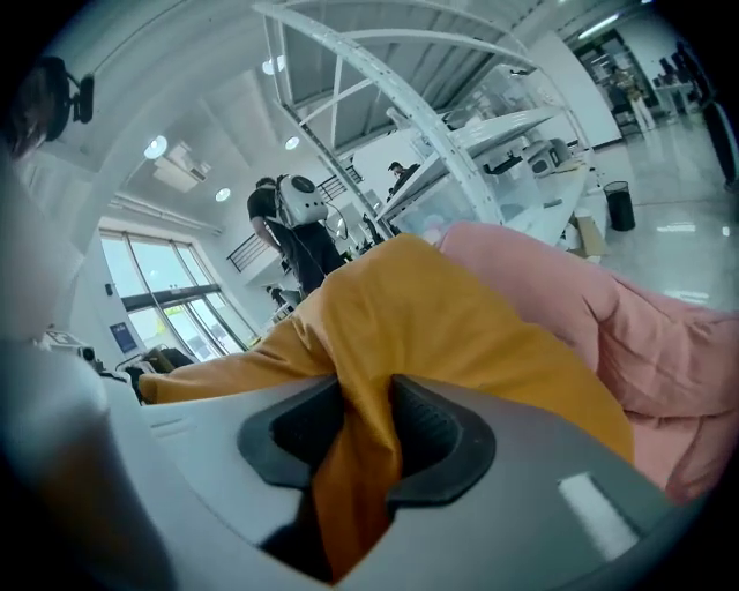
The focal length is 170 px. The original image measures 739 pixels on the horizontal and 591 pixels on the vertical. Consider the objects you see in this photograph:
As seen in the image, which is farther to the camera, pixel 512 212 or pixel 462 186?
pixel 512 212

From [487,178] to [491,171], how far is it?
0.96 inches

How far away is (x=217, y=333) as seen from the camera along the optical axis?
3.479 m

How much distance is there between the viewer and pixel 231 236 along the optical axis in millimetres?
5054

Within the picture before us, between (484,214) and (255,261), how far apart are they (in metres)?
6.730

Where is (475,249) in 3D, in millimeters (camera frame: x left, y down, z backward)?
(-181, -64, -267)

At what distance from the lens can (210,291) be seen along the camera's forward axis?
3.996 meters

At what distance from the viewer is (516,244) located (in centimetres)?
23.5

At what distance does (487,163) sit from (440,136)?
0.754 feet

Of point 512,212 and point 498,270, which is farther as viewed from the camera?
point 512,212

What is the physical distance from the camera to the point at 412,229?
83.7cm

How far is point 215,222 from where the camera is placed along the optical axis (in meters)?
4.650

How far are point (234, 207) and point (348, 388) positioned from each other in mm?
7026

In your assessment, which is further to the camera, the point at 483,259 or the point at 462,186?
the point at 462,186

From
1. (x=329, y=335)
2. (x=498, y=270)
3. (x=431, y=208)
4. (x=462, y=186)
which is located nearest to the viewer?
(x=329, y=335)

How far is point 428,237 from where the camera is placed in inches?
30.66

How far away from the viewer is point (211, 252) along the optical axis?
4.494 meters

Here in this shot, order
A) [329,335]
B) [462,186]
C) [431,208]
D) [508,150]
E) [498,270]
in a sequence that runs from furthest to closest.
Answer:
[431,208], [508,150], [462,186], [498,270], [329,335]

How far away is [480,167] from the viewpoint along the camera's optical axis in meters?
0.380

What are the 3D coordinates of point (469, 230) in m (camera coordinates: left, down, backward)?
(-0.189, -0.107, -0.292)

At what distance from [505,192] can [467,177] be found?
0.909 ft

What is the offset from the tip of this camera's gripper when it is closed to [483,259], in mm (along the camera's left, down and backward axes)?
(-195, -99, -148)

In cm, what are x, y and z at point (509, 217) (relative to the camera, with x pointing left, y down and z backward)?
(-45.7, -22.6, -45.2)

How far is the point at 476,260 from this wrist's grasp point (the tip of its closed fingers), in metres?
0.259

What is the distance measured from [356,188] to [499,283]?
79.2cm
